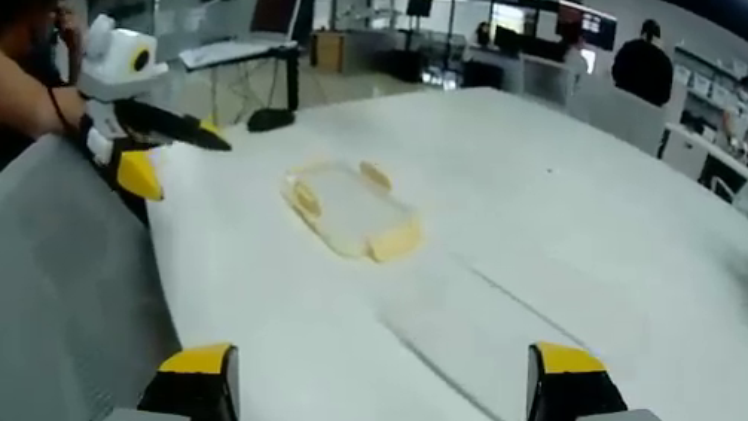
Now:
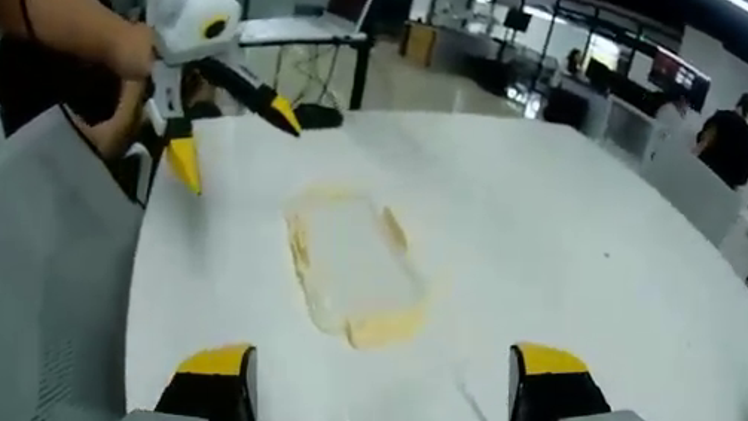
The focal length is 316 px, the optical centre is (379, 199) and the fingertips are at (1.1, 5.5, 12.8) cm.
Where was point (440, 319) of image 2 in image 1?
[437, 231]
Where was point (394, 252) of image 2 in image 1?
[380, 194]
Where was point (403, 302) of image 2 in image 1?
[403, 226]
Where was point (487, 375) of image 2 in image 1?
[490, 262]
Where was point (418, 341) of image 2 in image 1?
[426, 248]
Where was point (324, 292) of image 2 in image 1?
[337, 230]
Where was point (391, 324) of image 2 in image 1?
[400, 242]
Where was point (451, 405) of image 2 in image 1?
[469, 286]
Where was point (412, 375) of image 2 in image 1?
[432, 271]
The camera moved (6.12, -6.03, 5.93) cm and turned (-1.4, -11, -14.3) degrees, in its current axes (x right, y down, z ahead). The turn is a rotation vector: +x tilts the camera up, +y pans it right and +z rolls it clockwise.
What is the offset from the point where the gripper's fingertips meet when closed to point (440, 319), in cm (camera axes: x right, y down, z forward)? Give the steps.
In image 1: (437, 231)
Lens distortion: too large to triangulate
Depth by eye ≈ 26.6 cm
Right of the camera ≈ 5.5 cm
Down from the camera ≈ 10.7 cm
Offset = (right, down, depth) - fingertips = (5.5, 10.7, 26.6) - (1.1, 5.5, 12.8) = (4.4, 5.2, 13.8) cm
Between the fingers? no
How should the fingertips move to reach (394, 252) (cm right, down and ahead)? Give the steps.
In image 1: (380, 194)
Lens distortion: small
Without the rotation = (380, 194) rotated by (1.4, 11, 14.3) degrees = (443, 194)
Parallax in y = 194 - 252 = -58 px
Pixels from centre = 194 - 199 = -5 px
Depth = (focal length × move down - pixels from centre × move ahead) / parallax = (316 × (-6.03) - (-5) × 5.93) / (-58) = (-1905.48 - (-29.65)) / (-58) = -1875.83 / (-58) = 32.3 cm
Right of the camera = (x - centre x) × depth / focal length = (394 - 379) × 32.3 / 316 = 1.5 cm
Down from the camera = (y - centre y) × depth / focal length = (252 - 199) × 32.3 / 316 = 5.4 cm
Offset = (right, down, depth) - fingertips = (1.5, 5.4, 32.3) - (1.1, 5.5, 12.8) = (0.4, -0.1, 19.5) cm
Between the fingers? no
